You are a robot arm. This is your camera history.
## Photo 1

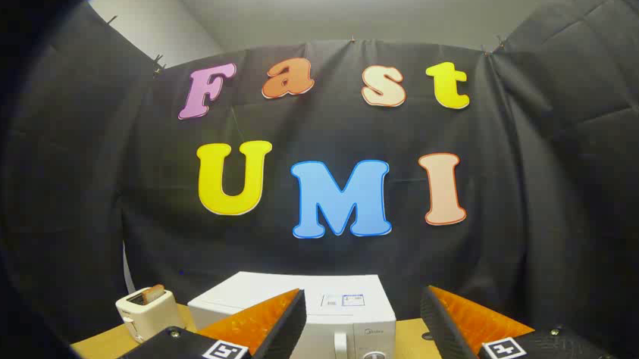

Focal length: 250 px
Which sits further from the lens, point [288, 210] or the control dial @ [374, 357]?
Point [288, 210].
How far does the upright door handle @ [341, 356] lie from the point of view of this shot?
30.0 cm.
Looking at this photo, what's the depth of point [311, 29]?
187.5 cm.
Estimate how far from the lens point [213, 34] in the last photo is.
203.1 cm.
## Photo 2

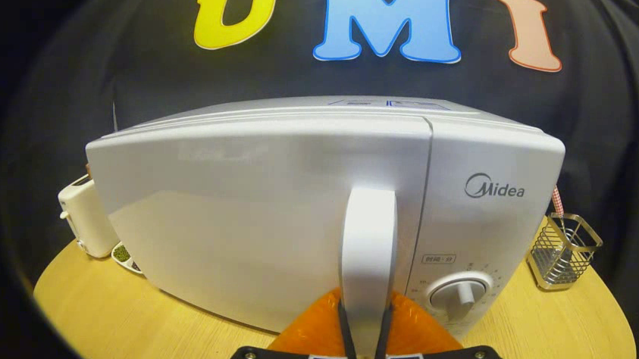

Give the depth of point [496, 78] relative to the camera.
41.4 cm.
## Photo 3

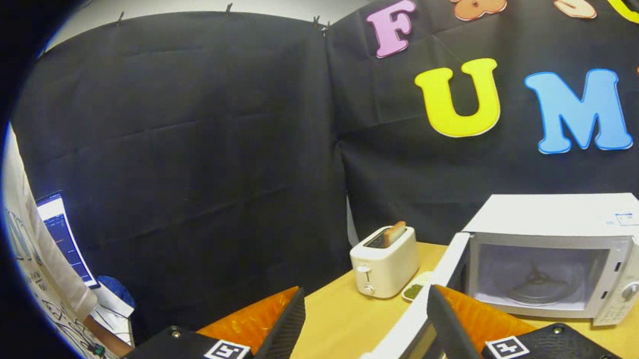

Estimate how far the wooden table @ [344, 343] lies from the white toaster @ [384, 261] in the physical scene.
24.1 cm.
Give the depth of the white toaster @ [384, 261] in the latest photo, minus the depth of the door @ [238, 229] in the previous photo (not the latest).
39.7 cm.
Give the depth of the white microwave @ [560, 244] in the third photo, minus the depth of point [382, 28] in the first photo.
-151.9 cm.
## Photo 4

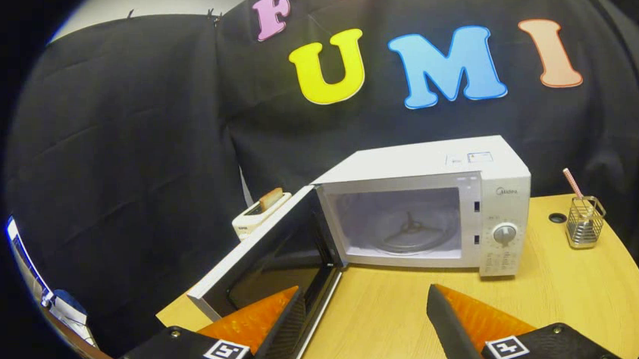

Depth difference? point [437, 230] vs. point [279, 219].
12.9 cm.
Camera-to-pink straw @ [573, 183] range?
31.3 cm.
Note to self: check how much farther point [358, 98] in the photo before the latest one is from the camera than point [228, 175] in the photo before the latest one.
20.0 cm.
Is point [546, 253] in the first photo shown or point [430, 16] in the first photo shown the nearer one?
Point [546, 253] in the first photo shown.
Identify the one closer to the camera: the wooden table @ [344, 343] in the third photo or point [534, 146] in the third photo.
The wooden table @ [344, 343] in the third photo.
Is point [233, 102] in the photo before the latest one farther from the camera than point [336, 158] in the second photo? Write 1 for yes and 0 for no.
1
